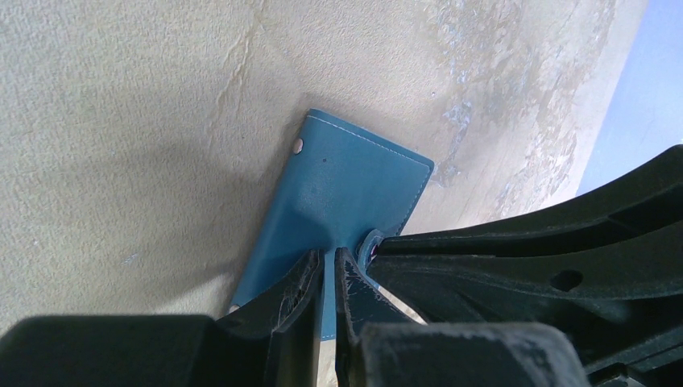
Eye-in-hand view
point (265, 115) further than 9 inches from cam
no

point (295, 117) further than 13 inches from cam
no

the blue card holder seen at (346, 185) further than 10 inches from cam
no

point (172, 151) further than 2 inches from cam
yes

